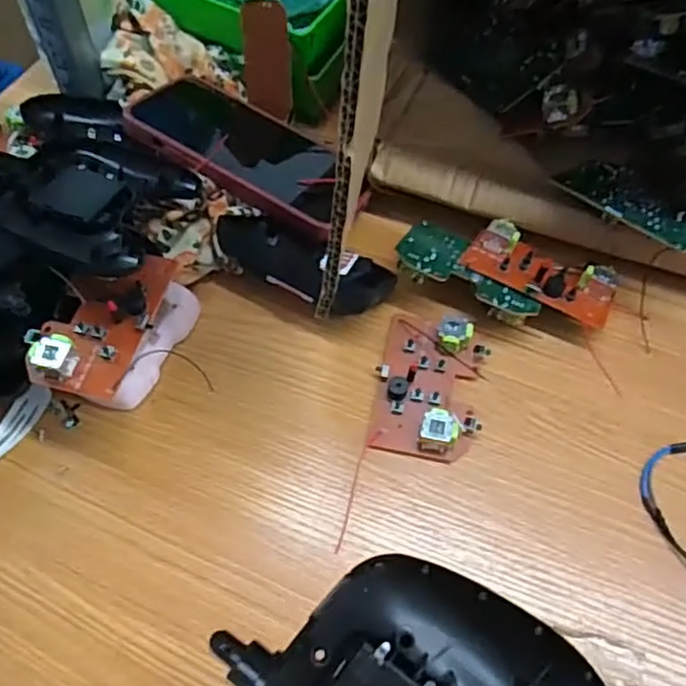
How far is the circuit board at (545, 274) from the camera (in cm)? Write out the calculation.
Endpoints: (474, 239), (612, 308)
Actual size ≈ 9.4 cm
Size in the image = √((612 − 474)² + (308 − 239)²) = 154 px
Focal length ≈ 650 px
Depth = focal length × actual size / size in the image = 650 × 9.4 / 154 = 39.7 cm
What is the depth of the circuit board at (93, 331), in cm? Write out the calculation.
Endpoints: (150, 256), (73, 397)
Actual size ≈ 8.5 cm
Size in the image = √((150 − 73)² + (397 − 256)²) = 161 px
Depth = focal length × actual size / size in the image = 650 × 8.5 / 161 = 34.3 cm
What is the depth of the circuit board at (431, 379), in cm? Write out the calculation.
Endpoints: (434, 326), (408, 456)
Actual size ≈ 7.4 cm
Size in the image = √((434 − 408)² + (456 − 326)²) = 133 px
Depth = focal length × actual size / size in the image = 650 × 7.4 / 133 = 36.2 cm
